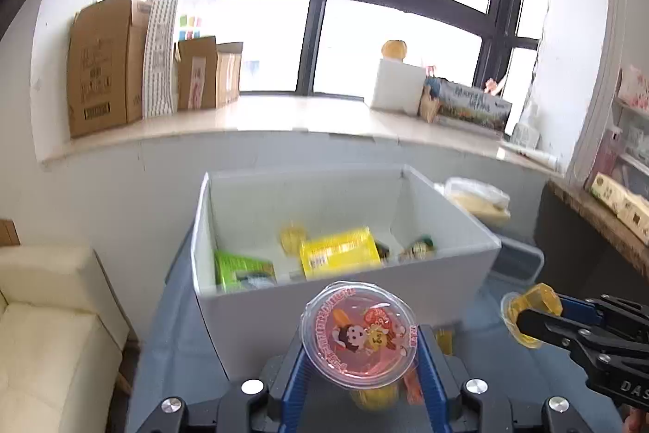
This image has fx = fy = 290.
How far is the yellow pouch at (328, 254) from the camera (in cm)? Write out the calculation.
Physical size ~ 8.9 cm
Edge pixels: (301, 260), (375, 246)
Size in the image = sqrt((375 - 301)**2 + (260 - 246)**2) = 75 px
Distance = focal length * physical size / size in the image = 290 * 8.9 / 75 = 34.4 cm
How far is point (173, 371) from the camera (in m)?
0.220
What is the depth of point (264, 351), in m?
0.219
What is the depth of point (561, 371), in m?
0.290
